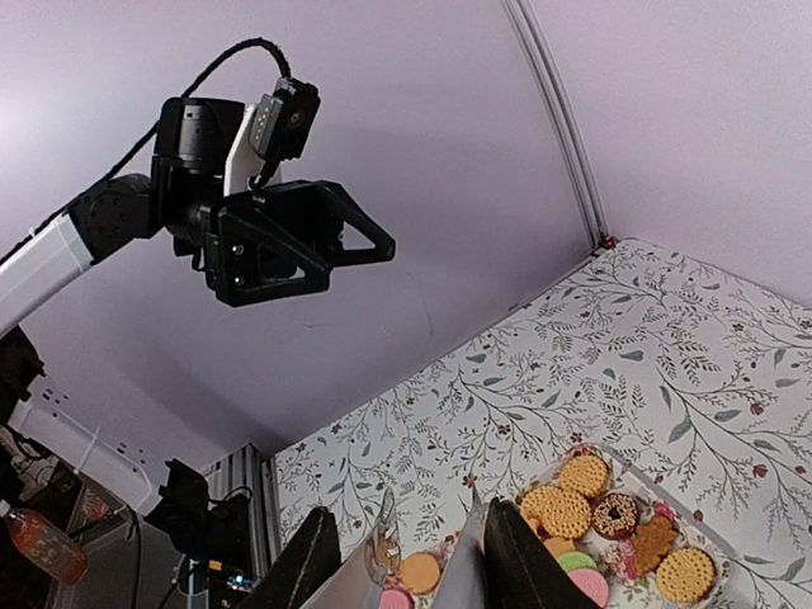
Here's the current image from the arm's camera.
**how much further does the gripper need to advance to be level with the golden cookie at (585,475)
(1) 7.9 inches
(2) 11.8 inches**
1

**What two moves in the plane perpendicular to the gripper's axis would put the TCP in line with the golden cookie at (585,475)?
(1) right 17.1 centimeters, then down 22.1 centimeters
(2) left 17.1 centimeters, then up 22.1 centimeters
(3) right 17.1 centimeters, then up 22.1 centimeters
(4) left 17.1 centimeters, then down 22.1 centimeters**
1

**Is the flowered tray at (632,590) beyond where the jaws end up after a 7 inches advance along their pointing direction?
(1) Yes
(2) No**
2

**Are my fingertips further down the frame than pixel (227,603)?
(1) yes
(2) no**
2

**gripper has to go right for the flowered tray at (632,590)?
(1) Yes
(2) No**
1

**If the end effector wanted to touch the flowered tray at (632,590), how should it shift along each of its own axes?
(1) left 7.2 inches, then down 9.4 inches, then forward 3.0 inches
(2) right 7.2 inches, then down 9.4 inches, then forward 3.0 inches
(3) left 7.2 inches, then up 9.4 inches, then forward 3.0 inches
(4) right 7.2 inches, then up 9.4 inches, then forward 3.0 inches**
2

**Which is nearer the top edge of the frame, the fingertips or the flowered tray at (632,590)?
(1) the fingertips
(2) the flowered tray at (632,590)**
1

